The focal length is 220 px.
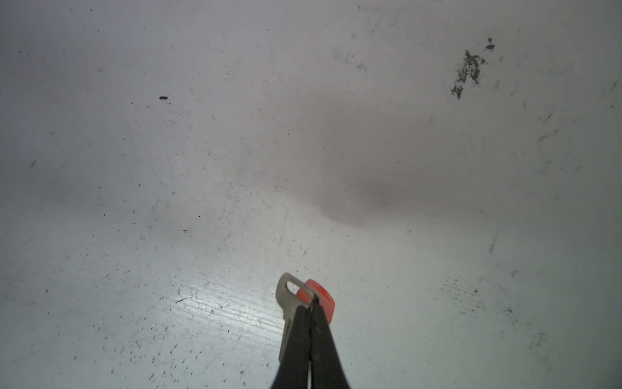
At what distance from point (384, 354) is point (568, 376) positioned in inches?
7.04

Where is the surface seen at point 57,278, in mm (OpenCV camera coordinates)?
(-241, 78, 208)

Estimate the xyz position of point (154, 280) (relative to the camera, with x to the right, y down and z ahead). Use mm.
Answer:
(-150, 80, 209)

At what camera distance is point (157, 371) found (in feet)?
0.68

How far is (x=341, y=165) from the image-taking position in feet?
0.71

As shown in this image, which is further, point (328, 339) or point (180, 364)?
point (180, 364)

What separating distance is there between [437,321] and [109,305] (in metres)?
0.32

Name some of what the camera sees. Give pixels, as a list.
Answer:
- red-tagged key [285,298]

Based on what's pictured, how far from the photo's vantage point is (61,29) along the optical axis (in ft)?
0.71

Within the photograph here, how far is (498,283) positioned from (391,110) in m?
0.19

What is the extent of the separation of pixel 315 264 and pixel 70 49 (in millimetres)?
313

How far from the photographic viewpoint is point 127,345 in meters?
0.21

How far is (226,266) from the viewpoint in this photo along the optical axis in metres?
0.21

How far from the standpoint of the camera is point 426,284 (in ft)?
0.69

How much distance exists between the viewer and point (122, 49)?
21.6 centimetres

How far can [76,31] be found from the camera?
0.710ft
